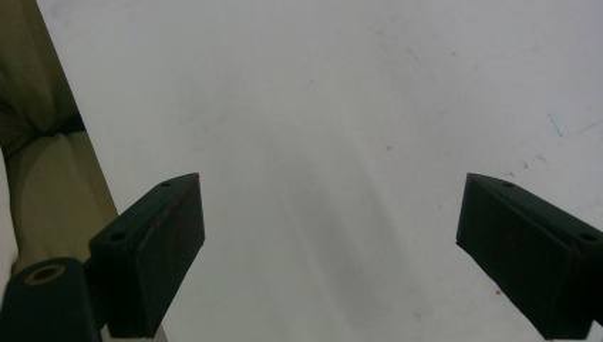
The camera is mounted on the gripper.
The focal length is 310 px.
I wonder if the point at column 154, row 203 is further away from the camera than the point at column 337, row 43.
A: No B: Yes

A

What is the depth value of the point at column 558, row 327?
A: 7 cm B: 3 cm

A

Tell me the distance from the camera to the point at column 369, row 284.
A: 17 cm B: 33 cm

A

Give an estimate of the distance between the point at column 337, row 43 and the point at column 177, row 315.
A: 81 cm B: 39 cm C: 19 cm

C

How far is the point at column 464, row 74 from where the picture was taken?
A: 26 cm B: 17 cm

B

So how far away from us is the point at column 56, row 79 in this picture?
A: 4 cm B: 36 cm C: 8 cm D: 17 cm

B

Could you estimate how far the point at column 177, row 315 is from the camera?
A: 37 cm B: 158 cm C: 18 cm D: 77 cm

C

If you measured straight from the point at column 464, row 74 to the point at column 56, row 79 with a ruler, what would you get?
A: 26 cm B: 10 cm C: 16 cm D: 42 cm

D

